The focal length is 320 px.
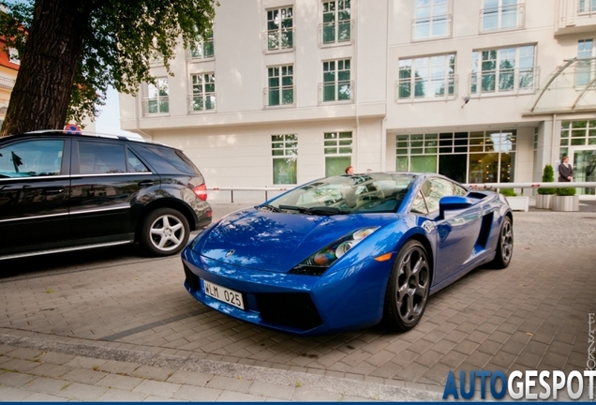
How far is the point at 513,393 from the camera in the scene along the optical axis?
1904 mm

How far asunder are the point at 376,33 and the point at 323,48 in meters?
2.50

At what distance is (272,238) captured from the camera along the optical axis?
2564 mm

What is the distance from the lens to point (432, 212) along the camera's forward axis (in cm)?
310

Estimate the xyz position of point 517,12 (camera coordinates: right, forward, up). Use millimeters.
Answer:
(9962, 14625, 8602)

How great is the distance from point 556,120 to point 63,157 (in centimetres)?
1822

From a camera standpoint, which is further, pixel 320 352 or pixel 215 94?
pixel 215 94

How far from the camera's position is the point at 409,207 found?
2885mm

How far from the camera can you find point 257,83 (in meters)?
16.5

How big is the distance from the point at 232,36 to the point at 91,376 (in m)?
17.7

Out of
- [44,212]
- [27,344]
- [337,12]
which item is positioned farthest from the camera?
[337,12]

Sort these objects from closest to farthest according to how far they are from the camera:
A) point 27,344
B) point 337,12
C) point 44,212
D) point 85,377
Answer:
1. point 85,377
2. point 27,344
3. point 44,212
4. point 337,12

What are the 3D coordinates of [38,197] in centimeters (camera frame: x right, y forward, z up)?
(-319, 398, 6)

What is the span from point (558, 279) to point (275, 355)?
3.66m

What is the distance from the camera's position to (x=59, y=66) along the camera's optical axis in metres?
6.16

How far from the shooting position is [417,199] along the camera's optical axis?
3068mm

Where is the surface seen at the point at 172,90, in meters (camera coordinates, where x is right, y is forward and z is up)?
(-6.85, 17.67, 6.13)

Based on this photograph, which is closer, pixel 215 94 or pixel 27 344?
pixel 27 344

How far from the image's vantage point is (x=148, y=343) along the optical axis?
8.21ft

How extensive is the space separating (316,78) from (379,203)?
14195 millimetres

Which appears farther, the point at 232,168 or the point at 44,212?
the point at 232,168

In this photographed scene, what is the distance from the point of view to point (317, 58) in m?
15.7

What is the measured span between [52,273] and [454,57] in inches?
685
